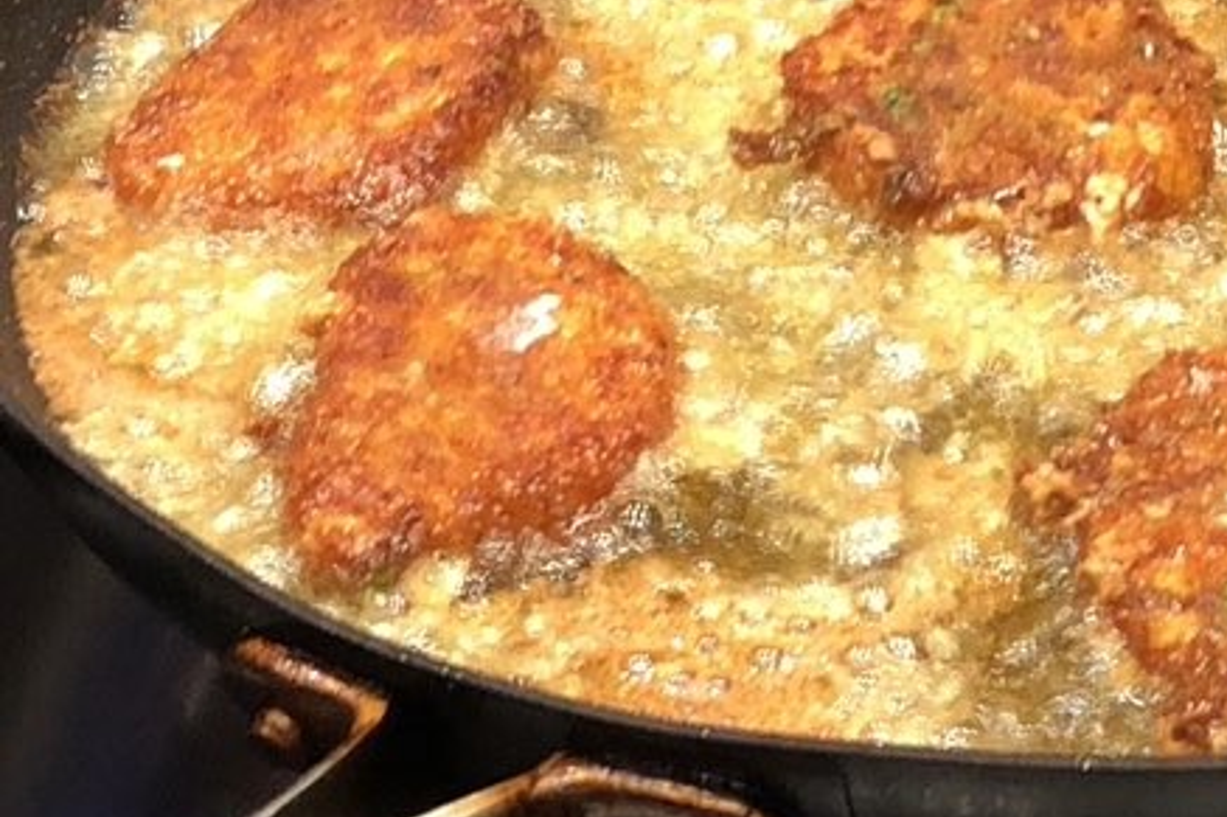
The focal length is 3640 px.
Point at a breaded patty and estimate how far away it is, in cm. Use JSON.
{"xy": [1000, 99], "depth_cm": 54.8}
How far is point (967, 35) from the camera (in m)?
0.556
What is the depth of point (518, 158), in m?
0.563
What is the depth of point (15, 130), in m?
0.563
